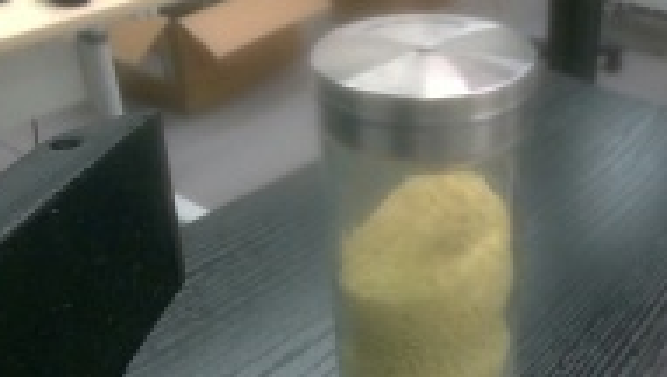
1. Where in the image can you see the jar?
x=427, y=235
